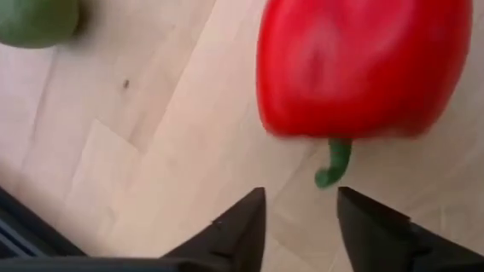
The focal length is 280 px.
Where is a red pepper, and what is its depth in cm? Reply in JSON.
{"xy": [363, 63], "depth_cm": 7.7}
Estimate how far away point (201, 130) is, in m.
0.177
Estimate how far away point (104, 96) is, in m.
0.189
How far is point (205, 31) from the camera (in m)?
0.161
